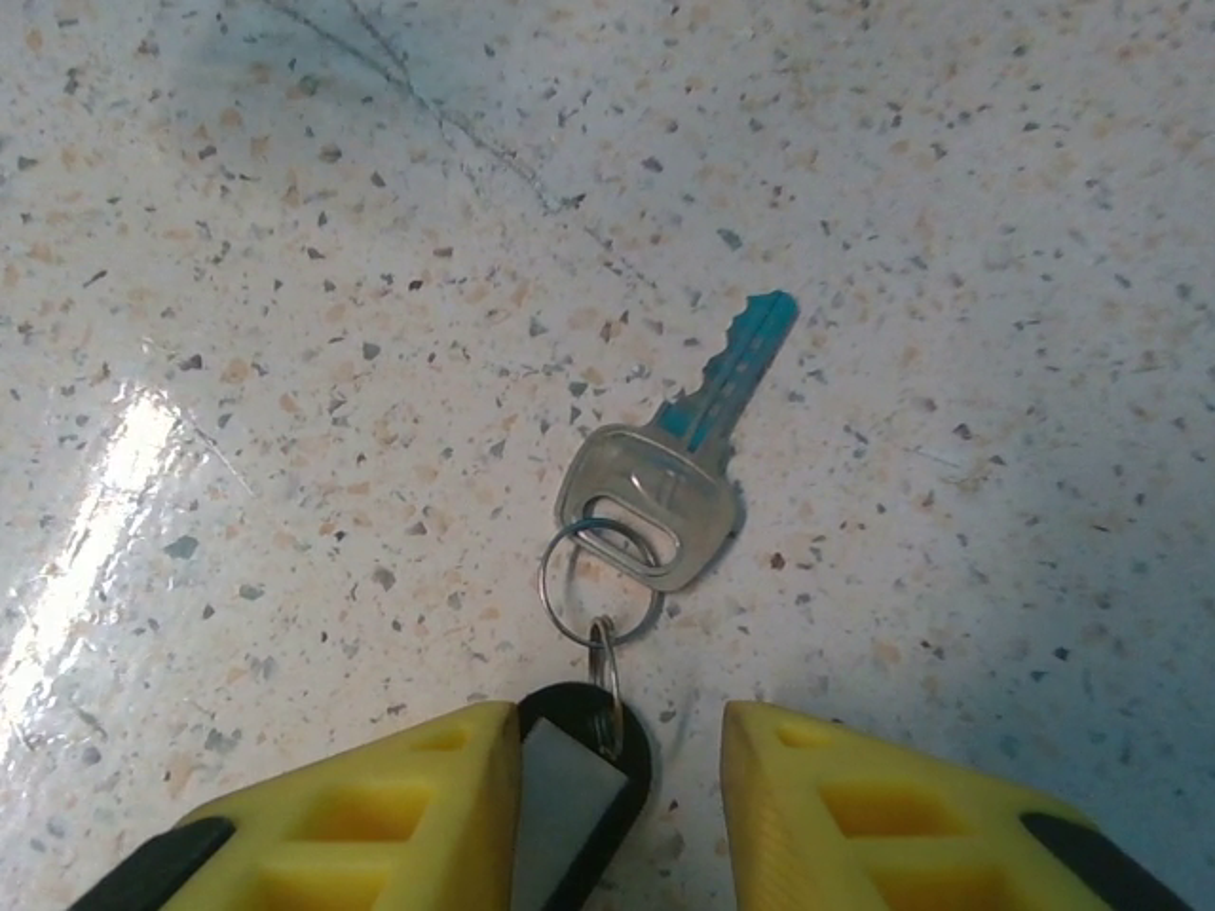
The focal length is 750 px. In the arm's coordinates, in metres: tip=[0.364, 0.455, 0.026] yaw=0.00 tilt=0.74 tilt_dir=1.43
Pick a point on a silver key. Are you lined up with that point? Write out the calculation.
Silver key: pixel (655, 498)
Going straight down, the gripper lands at: (612, 732)
Offset right in the picture ≈ 0.007 m
Offset up in the picture ≈ 0.033 m
Picture right, in the arm's axes = (cos(yaw), sin(yaw)) = (cos(0.00), sin(0.00)) = (1.000, 0.000)
Picture up, in the arm's axes = (-sin(yaw), cos(yaw)) = (0.000, 1.000)
Move = offset right × picture right + offset up × picture up = 0.007 × (1.000, 0.000) + 0.033 × (0.000, 1.000) = (0.007, 0.033) m
New position = tip + move = (0.364, 0.455) + (0.007, 0.033) = (0.371, 0.488) m
Length of the move = √(0.007² + 0.033²) = 0.034 m
Lined up (within 0.02 m)? 0.034 ≥ 0.02, so no
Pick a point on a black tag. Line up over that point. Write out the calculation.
Black tag: pixel (568, 779)
Going straight down, the gripper lands at: (612, 732)
Offset right in the picture ≈ -0.006 m
Offset up in the picture ≈ -0.006 m
Picture right, in the arm's axes = (cos(yaw), sin(yaw)) = (cos(0.00), sin(0.00)) = (1.000, 0.000)
Picture up, in the arm's axes = (-sin(yaw), cos(yaw)) = (0.000, 1.000)
Move = offset right × picture right + offset up × picture up = -0.006 × (1.000, 0.000) + (-0.006) × (0.000, 1.000) = (-0.006, -0.006) m
New position = tip + move = (0.364, 0.455) + (-0.006, -0.006) = (0.358, 0.449) m
Length of the move = √((-0.006)² + (-0.006)²) = 0.008 m
Lined up before moving (within 0.02 m)? 0.008 < 0.02, so yes
